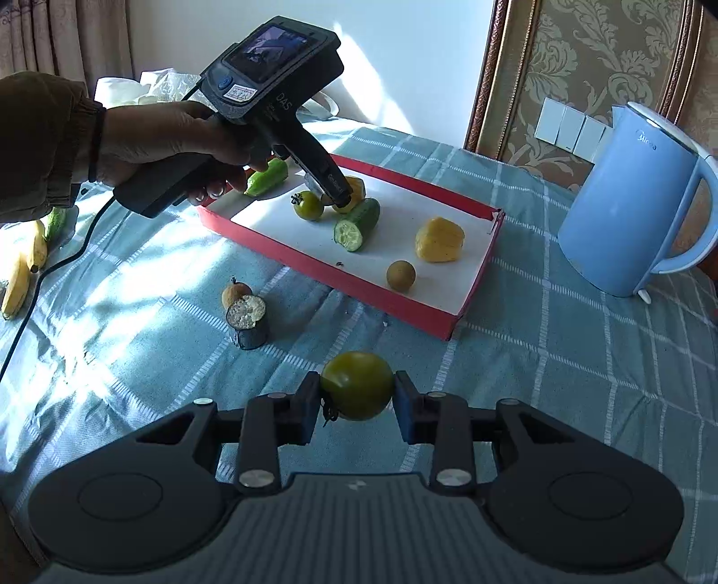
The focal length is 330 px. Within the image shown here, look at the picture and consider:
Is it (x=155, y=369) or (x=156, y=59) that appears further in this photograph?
(x=156, y=59)

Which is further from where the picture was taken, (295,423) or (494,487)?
(295,423)

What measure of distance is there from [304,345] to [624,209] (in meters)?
0.384

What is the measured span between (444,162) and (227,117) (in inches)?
16.72

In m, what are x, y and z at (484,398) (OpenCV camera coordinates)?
(0.106, 0.082, 0.254)

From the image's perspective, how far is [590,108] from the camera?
439 mm

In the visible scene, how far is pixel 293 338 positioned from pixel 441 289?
0.151m

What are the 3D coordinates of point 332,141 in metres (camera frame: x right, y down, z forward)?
(-0.041, -0.272, 0.535)

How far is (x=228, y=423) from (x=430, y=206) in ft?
1.227

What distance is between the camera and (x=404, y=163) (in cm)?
50.1

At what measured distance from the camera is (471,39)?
1.665ft

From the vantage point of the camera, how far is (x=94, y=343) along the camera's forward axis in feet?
0.839

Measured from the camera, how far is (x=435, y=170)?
19.20 inches

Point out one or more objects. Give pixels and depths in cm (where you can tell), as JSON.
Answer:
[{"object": "green pepper", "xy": [266, 178]}, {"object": "blue kettle", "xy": [628, 202], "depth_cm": 28.0}, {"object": "small brown fruit", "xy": [234, 292], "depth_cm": 28.1}, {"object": "tray", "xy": [404, 309], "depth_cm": 28.4}, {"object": "green tomato", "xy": [357, 386], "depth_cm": 12.8}, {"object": "cable", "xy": [59, 265]}]

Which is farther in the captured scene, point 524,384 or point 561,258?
point 561,258

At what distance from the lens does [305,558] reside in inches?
1.49

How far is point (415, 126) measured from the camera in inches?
28.51

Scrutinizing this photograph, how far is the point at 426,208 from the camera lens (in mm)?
404
